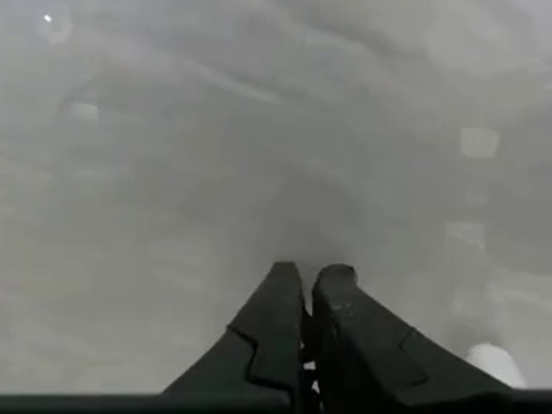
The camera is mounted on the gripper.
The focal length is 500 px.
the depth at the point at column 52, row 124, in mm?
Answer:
About 101 millimeters.
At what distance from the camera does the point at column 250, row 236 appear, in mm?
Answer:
About 106 millimeters.
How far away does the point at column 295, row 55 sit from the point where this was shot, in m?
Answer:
About 0.092 meters.
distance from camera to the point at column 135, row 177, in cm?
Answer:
About 10.4 centimeters.
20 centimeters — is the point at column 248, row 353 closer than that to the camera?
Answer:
Yes.
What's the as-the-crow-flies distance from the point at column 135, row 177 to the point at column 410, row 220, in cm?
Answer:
About 5.7 centimeters.
